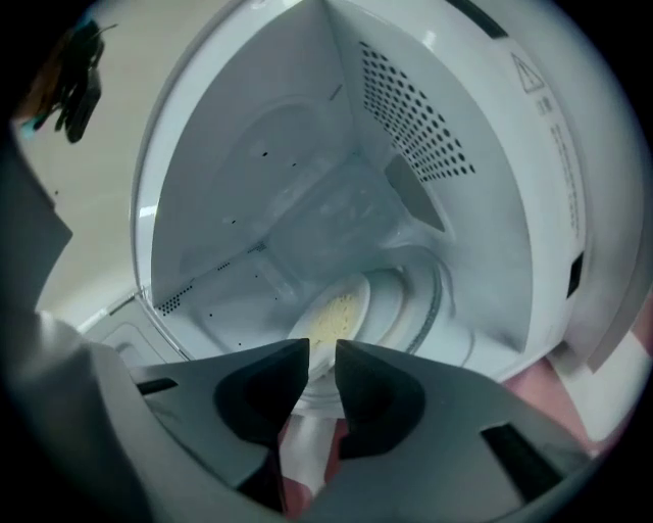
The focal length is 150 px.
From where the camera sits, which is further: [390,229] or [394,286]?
[390,229]

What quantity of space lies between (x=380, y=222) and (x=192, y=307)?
33.6 centimetres

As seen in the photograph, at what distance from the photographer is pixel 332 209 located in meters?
0.28

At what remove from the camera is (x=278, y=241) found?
0.34 meters

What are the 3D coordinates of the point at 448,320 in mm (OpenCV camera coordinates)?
(91, 44, 91)

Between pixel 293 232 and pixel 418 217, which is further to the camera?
pixel 293 232

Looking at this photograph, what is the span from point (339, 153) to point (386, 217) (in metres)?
0.14

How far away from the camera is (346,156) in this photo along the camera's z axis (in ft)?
0.69

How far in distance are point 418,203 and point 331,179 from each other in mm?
182

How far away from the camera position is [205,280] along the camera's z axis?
204mm

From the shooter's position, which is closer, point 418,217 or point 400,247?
point 418,217

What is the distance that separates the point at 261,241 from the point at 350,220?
0.19 metres

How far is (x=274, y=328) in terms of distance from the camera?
0.27m

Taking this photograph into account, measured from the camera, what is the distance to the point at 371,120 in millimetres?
75

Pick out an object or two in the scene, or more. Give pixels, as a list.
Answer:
- glass turntable (434, 297)

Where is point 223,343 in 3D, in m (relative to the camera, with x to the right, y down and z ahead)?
(-0.147, 0.121, 0.182)

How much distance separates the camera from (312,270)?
1.147ft

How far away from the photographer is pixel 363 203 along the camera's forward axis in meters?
0.27
